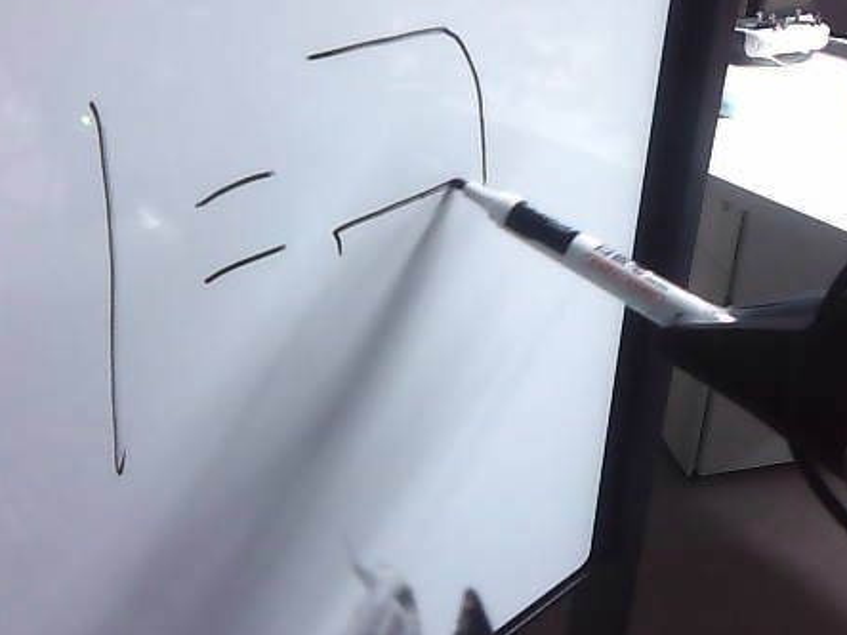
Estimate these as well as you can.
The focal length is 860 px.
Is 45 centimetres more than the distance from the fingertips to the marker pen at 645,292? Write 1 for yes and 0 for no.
1
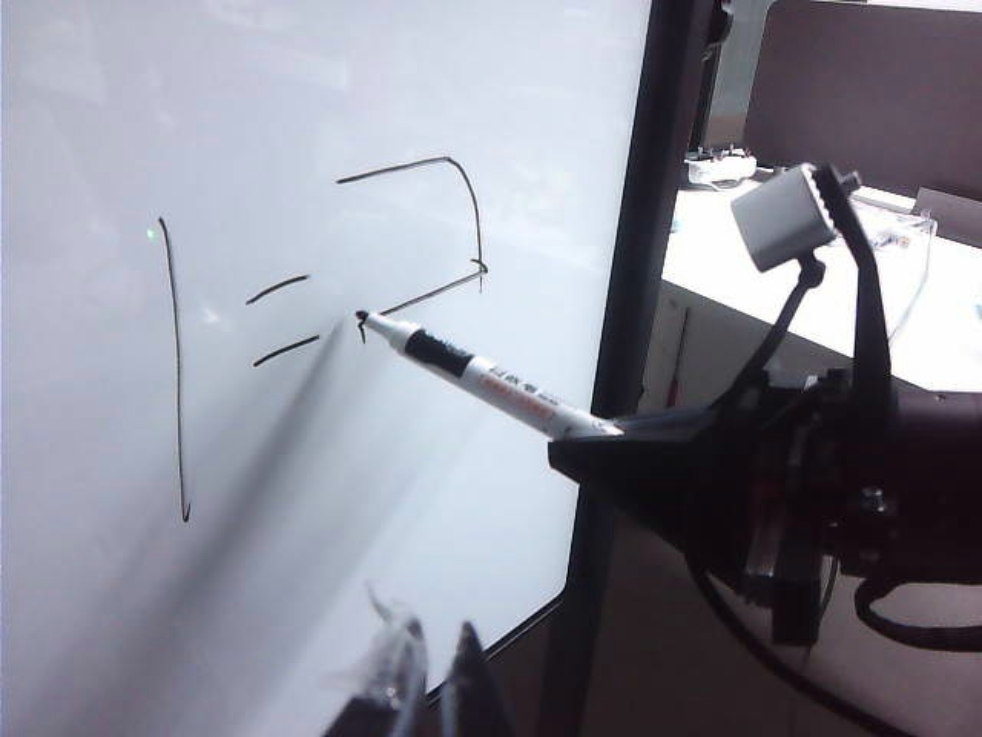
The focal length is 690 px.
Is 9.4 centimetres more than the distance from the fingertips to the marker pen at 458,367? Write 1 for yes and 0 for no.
0
